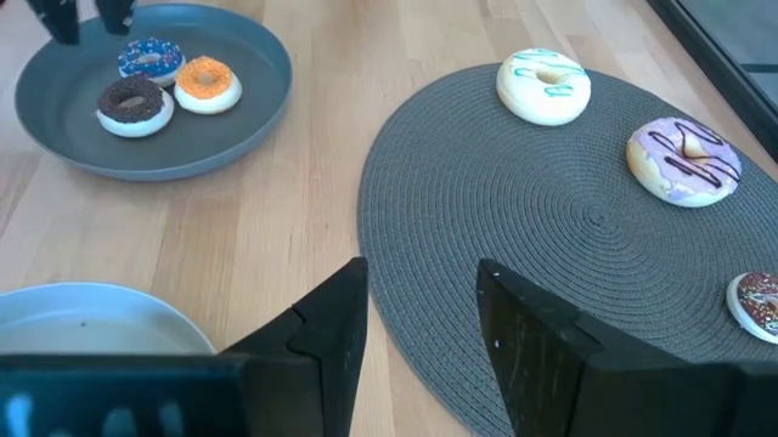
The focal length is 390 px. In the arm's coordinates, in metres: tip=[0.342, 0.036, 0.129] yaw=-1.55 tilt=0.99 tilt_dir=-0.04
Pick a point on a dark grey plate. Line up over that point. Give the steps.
Dark grey plate: at (68, 73)
Going straight down, the gripper lands at: (386, 395)
Offset right in the image ~ -0.264 m
Offset up in the image ~ 0.235 m
Image right, in the arm's axes = (cos(yaw), sin(yaw)) = (cos(-1.55), sin(-1.55)) = (0.021, -1.000)
Image up, in the arm's axes = (-sin(yaw), cos(yaw)) = (1.000, 0.021)
Move = offset right * image right + offset up * image up = -0.264 * (0.021, -1.000) + 0.235 * (1.000, 0.021) = (0.229, 0.269) m
New position = tip + move = (0.342, 0.036) + (0.229, 0.269) = (0.571, 0.305) m
Distance to move = sqrt(0.229**2 + 0.269**2) = 0.353 m
Lined up before the move (within 0.02 m)? 0.353 >= 0.02, so no
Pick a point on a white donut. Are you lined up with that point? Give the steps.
White donut: at (543, 84)
Going straight down, the gripper lands at: (386, 395)
Offset right in the image ~ 0.133 m
Offset up in the image ~ 0.248 m
Image right, in the arm's axes = (cos(yaw), sin(yaw)) = (cos(-1.55), sin(-1.55)) = (0.021, -1.000)
Image up, in the arm's axes = (-sin(yaw), cos(yaw)) = (1.000, 0.021)
Move = offset right * image right + offset up * image up = 0.133 * (0.021, -1.000) + 0.248 * (1.000, 0.021) = (0.251, -0.128) m
New position = tip + move = (0.342, 0.036) + (0.251, -0.128) = (0.593, -0.092) m
Distance to move = sqrt(0.251**2 + (-0.128)**2) = 0.282 m
Lined up (within 0.02 m)? 0.282 >= 0.02, so no
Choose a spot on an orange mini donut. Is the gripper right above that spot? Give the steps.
Orange mini donut: at (209, 90)
Going straight down, the gripper lands at: (386, 395)
Offset right in the image ~ -0.145 m
Offset up in the image ~ 0.216 m
Image right, in the arm's axes = (cos(yaw), sin(yaw)) = (cos(-1.55), sin(-1.55)) = (0.021, -1.000)
Image up, in the arm's axes = (-sin(yaw), cos(yaw)) = (1.000, 0.021)
Move = offset right * image right + offset up * image up = -0.145 * (0.021, -1.000) + 0.216 * (1.000, 0.021) = (0.213, 0.150) m
New position = tip + move = (0.342, 0.036) + (0.213, 0.150) = (0.555, 0.186) m
Distance to move = sqrt(0.213**2 + 0.150**2) = 0.261 m
Lined up (within 0.02 m)? 0.261 >= 0.02, so no
